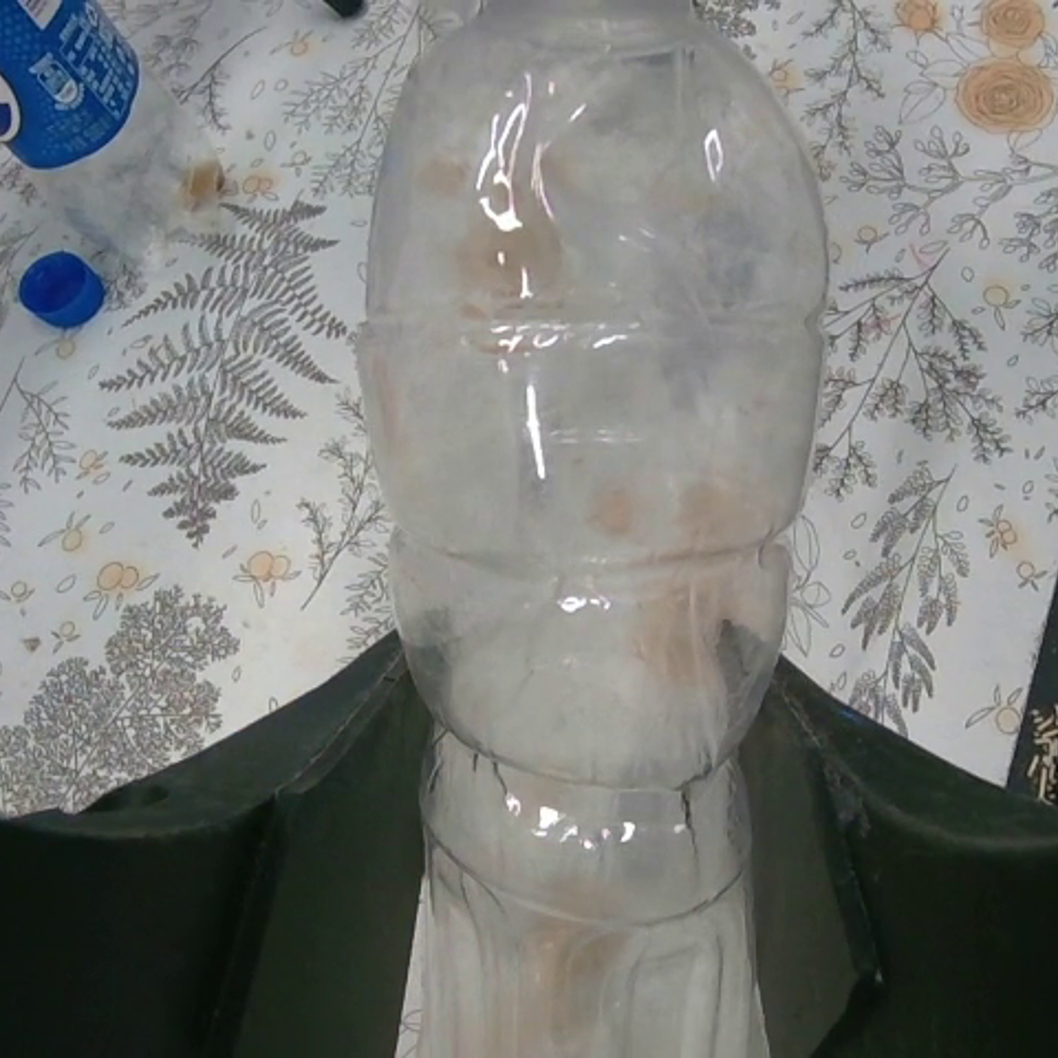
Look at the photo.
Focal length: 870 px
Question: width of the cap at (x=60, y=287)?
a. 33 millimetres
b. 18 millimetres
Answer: a

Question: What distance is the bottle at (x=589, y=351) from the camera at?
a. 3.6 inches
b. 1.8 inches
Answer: a

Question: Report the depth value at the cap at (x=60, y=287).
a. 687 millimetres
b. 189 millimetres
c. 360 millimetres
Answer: c

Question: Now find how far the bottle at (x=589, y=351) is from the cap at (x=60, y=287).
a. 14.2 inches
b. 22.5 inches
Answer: a

